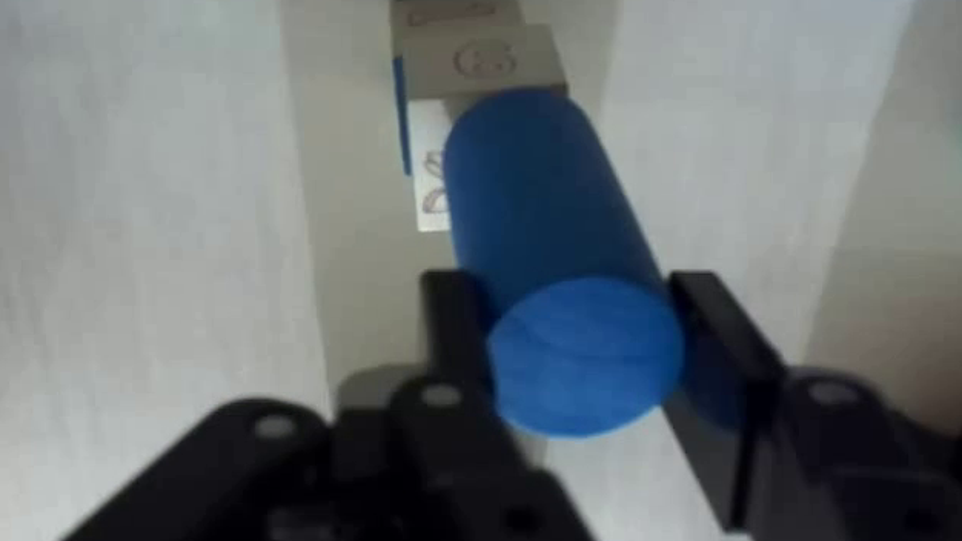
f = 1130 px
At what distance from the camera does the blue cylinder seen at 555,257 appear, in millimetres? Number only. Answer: 158
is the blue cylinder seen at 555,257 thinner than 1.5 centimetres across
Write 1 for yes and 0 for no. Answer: 0
